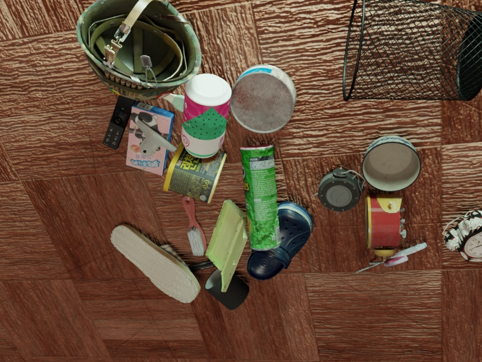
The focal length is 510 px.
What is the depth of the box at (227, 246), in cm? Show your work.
Edges: (230, 200), (222, 292)
Real size across the line of sight ≈ 21.8 cm
Size in pixels = √((230 − 222)² + (292 − 200)²) = 92 px
Distance from the camera = focal length × real size / size in pixels = 510 × 21.8 / 92 = 120.8 cm
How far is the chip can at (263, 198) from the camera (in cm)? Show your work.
Edges: (256, 146), (264, 250)
Real size across the line of sight ≈ 22.4 cm
Size in pixels = √((264 − 256)² + (250 − 146)²) = 104 px
Distance from the camera = focal length × real size / size in pixels = 510 × 22.4 / 104 = 109.8 cm
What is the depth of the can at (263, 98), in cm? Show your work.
Edges: (263, 64), (263, 133)
Real size across the line of sight ≈ 13.7 cm
Size in pixels = 133 − 64 = 69 px
Distance from the camera = focal length × real size / size in pixels = 510 × 13.7 / 69 = 101.3 cm
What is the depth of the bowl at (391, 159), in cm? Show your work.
Edges: (361, 163), (420, 163)
Real size across the line of sight ≈ 12.0 cm
Size in pixels = 420 − 361 = 59 px
Distance from the camera = focal length × real size / size in pixels = 510 × 12.0 / 59 = 103.7 cm
